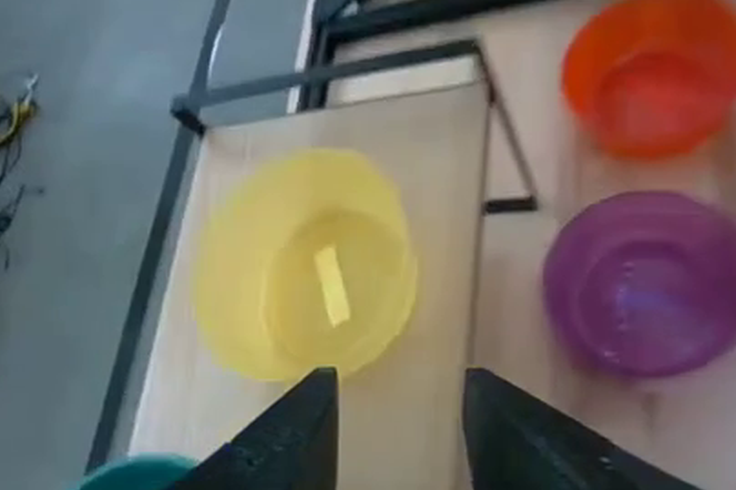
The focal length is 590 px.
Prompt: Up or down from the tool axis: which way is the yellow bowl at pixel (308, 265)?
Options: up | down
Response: down

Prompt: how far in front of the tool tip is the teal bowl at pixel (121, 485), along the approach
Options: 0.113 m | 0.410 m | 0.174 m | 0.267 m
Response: 0.113 m

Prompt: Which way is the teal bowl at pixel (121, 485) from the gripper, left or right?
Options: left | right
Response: left

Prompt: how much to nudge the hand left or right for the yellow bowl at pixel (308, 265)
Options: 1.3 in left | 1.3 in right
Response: 1.3 in left

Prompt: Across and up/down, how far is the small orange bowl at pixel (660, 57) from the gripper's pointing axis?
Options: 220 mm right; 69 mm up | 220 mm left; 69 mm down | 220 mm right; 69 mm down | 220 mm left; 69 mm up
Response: 220 mm right; 69 mm up

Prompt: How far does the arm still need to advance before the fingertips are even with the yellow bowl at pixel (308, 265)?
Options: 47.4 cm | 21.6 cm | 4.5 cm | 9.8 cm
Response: 21.6 cm

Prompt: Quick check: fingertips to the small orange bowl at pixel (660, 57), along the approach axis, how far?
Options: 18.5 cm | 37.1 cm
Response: 37.1 cm

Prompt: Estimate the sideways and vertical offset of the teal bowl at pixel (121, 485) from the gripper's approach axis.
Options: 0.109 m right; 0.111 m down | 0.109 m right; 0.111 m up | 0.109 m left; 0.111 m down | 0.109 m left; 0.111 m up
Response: 0.109 m left; 0.111 m down

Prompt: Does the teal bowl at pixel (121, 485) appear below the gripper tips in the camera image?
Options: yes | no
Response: yes

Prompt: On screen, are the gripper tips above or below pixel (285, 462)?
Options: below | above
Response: above

